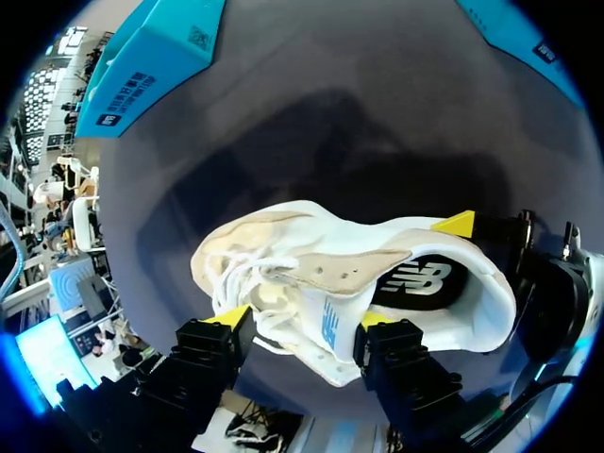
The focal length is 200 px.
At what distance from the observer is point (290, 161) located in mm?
195

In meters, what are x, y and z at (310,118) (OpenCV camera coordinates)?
(0.010, -0.114, 0.179)

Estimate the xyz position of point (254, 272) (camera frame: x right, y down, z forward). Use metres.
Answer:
(-0.031, 0.028, 0.130)

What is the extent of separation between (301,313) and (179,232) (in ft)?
0.806

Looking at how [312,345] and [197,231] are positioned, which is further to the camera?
[197,231]

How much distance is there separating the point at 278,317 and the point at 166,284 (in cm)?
31.4

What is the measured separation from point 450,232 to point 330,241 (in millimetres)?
94

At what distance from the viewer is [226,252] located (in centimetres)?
15.8

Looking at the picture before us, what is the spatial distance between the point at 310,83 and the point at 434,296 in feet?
0.785

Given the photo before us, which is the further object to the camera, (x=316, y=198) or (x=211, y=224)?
(x=211, y=224)

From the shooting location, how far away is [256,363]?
275mm

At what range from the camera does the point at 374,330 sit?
0.080 meters

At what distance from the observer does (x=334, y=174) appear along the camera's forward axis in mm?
184

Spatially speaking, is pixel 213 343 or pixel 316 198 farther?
pixel 316 198

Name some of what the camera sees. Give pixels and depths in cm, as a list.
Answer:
- dark insole (420, 281): 14.1 cm

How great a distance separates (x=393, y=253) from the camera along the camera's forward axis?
9.7 centimetres

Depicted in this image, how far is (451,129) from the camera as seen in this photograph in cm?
13.6

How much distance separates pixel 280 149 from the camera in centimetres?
19.5
